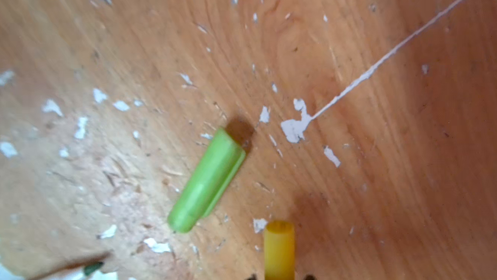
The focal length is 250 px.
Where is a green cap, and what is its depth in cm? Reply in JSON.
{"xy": [218, 166], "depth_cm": 9.7}
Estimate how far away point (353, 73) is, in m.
0.106
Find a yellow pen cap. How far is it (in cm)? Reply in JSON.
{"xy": [279, 241], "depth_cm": 8.7}
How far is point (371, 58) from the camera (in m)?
0.105
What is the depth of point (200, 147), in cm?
10.4
